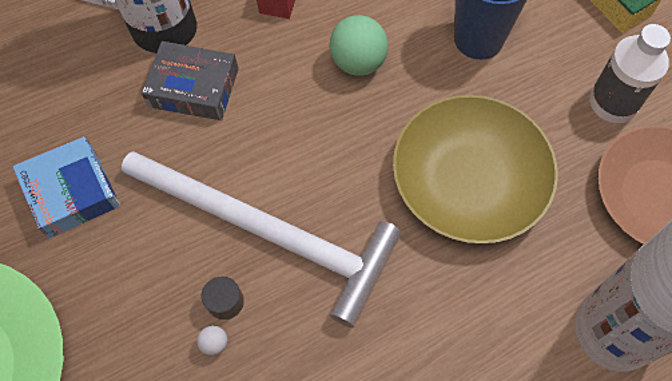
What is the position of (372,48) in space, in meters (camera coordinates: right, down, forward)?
(0.041, -0.156, 0.749)

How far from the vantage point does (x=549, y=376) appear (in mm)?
644

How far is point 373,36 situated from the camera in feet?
2.455

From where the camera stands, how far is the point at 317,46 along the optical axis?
2.689 feet

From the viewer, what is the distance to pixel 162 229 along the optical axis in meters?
0.724

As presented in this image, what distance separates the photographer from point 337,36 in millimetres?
756

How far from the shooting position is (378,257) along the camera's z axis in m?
0.677

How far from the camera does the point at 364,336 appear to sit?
0.669m

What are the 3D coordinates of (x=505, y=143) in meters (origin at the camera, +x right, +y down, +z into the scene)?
(0.192, -0.053, 0.748)

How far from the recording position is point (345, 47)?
29.52 inches

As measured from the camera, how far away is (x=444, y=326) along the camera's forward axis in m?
0.670
